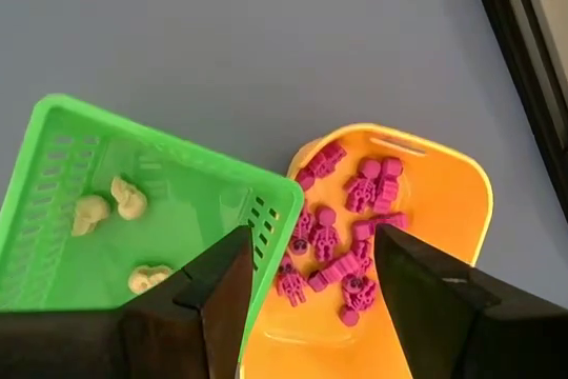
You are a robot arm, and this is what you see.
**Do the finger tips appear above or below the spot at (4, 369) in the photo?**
In the photo, the finger tips are above the spot at (4, 369).

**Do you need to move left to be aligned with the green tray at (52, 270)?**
Yes.

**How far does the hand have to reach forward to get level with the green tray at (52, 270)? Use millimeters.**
Approx. 57 millimeters.

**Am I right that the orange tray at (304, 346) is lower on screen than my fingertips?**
Yes.

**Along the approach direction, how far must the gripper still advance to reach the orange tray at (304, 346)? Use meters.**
0.079 meters along the approach axis.

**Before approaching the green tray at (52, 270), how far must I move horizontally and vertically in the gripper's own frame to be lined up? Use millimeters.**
It's 130 millimeters left and 47 millimeters down in the gripper's frame.

